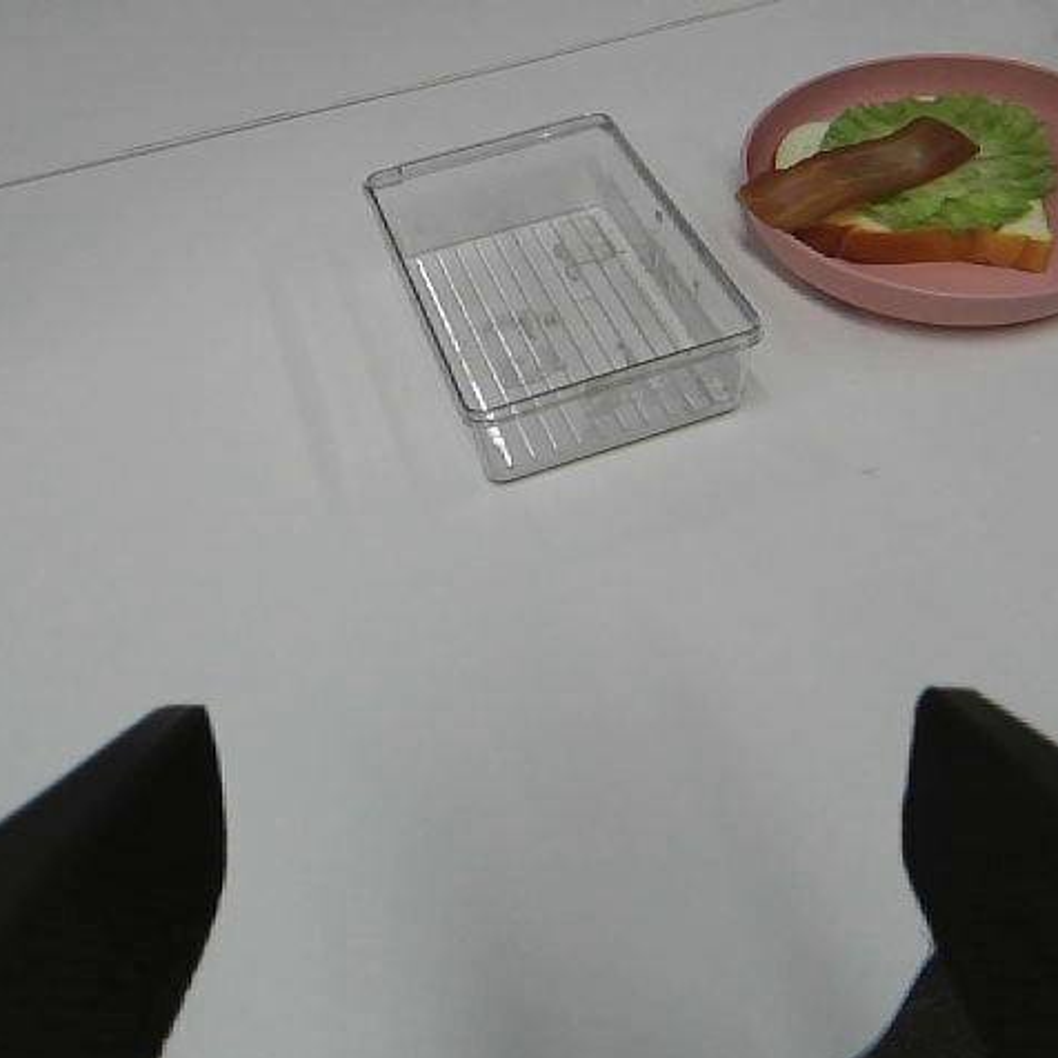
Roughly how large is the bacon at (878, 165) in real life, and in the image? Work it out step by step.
True size ≈ 11.5 cm
Endpoints: (755, 211), (963, 134)
Apparent size = √((963 - 755)² + (211 - 134)²) = 222 px
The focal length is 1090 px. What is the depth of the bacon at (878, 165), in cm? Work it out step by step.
Distance from the camera = focal length · true size / apparent size = 1090 · 11.5 / 222 = 56.5 cm
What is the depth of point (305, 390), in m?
0.523
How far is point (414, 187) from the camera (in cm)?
56.5
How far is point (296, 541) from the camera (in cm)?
46.2
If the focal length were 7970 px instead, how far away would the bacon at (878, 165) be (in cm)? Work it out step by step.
Distance from the camera = focal length · true size / apparent size = 7970 · 11.5 / 222 = 412.9 cm
